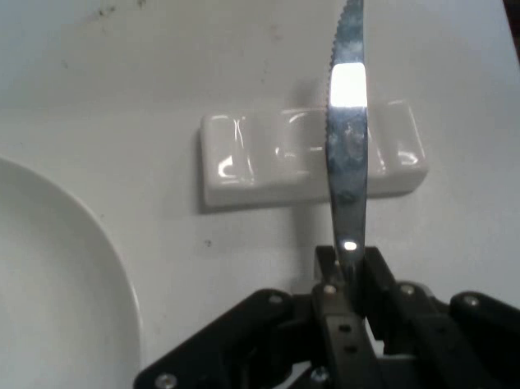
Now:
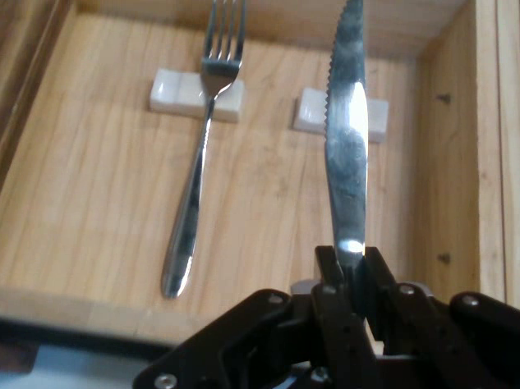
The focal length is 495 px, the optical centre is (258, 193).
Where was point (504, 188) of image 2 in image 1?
out of view
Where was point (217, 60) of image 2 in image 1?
out of view
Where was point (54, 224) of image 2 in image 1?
out of view
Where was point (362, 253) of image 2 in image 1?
moved
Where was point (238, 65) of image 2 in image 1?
out of view
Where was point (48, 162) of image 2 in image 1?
out of view
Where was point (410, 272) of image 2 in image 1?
out of view
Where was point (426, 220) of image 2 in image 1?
out of view
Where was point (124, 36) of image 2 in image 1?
out of view
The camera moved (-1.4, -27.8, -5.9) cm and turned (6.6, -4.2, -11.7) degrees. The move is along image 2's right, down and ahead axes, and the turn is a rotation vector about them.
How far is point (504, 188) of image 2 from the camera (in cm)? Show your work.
Match in image 1: out of view, so can't triangulate
Estimated depth ≈ 30.9 cm
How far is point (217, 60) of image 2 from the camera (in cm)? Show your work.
Match in image 1: out of view, so can't triangulate
Estimated depth ≈ 41.2 cm
